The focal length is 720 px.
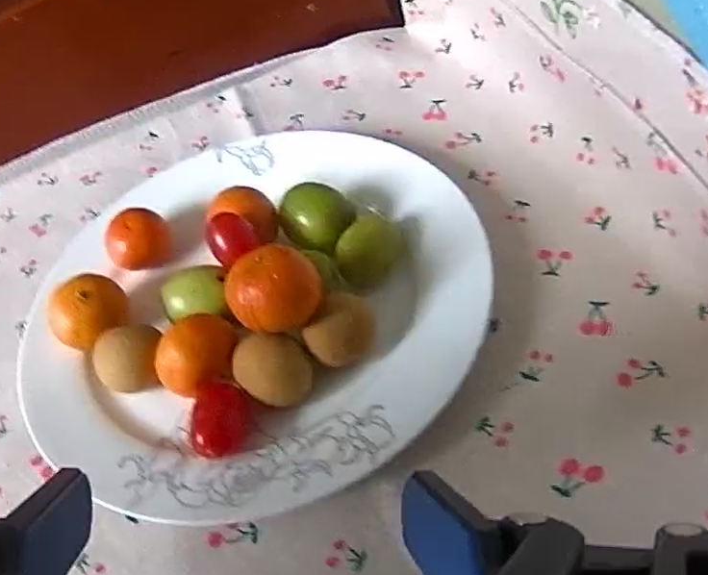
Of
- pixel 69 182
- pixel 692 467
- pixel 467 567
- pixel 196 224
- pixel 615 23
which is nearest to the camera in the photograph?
pixel 467 567

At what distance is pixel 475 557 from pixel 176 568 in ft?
0.522

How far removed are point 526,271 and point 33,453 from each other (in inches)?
8.54

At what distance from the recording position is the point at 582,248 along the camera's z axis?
288 mm

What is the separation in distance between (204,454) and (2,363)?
0.135m

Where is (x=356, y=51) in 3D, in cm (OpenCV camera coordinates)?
(0.4, -13.9, 40.6)

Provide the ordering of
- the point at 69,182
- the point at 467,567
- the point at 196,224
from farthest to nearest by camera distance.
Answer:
the point at 69,182 > the point at 196,224 > the point at 467,567

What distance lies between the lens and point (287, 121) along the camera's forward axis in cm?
38.7

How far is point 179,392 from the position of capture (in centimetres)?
25.7

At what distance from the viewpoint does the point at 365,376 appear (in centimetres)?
25.9

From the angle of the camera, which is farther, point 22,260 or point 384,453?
point 22,260

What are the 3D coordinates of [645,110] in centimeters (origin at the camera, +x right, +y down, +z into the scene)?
(11.3, -6.7, 25.2)

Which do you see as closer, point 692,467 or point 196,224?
point 692,467

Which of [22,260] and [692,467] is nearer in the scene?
[692,467]

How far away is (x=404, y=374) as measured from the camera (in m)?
0.252

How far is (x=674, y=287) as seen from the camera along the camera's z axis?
26.3 cm

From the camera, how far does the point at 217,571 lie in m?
0.223

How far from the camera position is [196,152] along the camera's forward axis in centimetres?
38.8

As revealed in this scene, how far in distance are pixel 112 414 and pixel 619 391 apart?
19.2 centimetres

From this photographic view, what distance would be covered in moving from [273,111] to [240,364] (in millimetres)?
192

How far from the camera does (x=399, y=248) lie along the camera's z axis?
286 millimetres

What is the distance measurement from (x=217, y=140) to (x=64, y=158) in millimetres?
103

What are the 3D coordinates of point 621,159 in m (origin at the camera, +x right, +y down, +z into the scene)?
(0.113, -0.054, 0.282)
